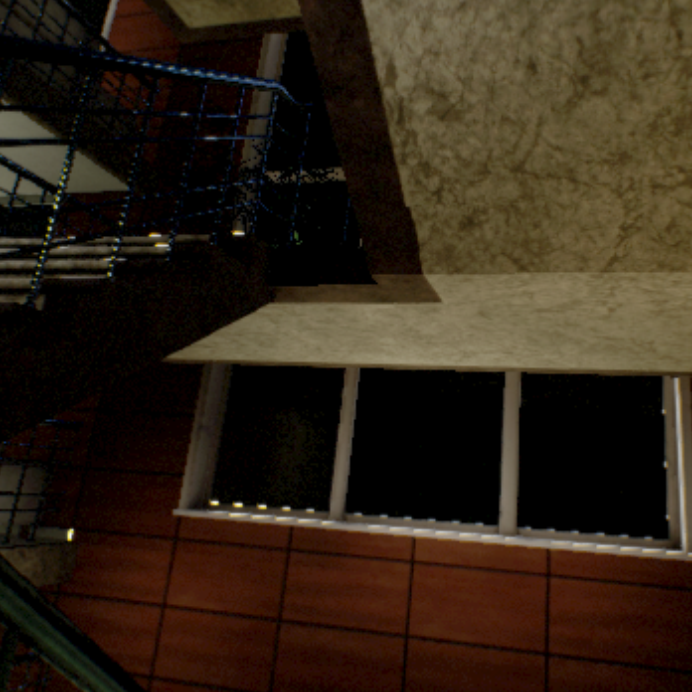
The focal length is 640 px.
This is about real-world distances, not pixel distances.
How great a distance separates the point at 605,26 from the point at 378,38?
0.77 m

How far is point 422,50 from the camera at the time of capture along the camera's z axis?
7.01 ft

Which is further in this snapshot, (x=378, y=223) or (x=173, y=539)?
(x=173, y=539)

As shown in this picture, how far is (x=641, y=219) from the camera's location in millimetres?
2333

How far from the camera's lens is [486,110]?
7.27ft

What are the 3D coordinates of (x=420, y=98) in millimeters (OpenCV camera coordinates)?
(286, -921, 2264)

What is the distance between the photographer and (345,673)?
16.1ft

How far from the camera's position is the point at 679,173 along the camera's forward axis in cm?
216

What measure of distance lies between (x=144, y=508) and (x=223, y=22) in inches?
187

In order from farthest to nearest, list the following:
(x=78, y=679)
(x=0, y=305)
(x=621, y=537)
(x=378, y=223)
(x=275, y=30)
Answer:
(x=275, y=30), (x=621, y=537), (x=378, y=223), (x=0, y=305), (x=78, y=679)

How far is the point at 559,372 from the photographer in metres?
4.76

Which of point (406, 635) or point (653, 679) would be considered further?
point (406, 635)

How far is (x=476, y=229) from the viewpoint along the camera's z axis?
260cm

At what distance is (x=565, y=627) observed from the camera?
14.5 ft

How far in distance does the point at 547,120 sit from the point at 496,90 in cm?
22

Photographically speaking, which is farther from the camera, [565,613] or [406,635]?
[406,635]

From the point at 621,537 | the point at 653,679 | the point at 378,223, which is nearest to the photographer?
the point at 378,223

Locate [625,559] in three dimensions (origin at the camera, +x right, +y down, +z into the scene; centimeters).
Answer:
(198, 149, 436)

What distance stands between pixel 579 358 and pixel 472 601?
1927mm

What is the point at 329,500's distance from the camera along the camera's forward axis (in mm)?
5427

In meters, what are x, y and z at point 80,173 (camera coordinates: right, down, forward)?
(-2.49, -1.69, 6.44)

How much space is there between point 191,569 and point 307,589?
1.01m

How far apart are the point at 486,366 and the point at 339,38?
122 inches
